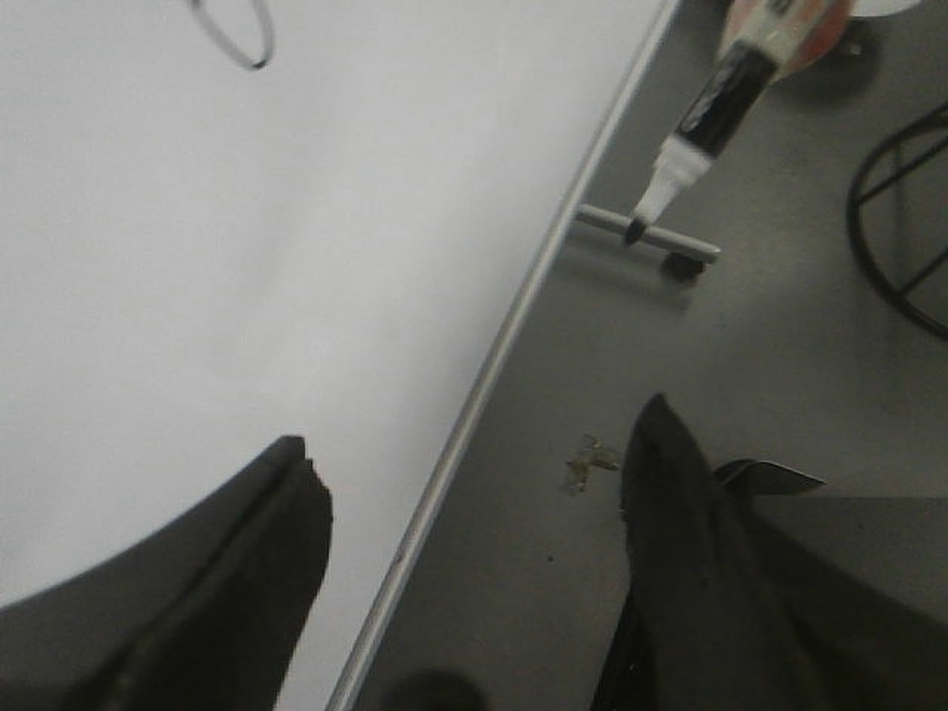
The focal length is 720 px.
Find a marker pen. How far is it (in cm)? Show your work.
Location: (775, 30)
Edges: (698, 96), (738, 127)
Size in pixels = √((738 − 698)² + (127 − 96)²) = 51 px
Actual size ≈ 1.4 cm
Distance = focal length × actual size ÷ size in pixels = 720 × 1.4 ÷ 51 = 19.8 cm
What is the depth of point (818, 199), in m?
1.314
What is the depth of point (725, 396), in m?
1.176
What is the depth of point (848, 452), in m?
1.133
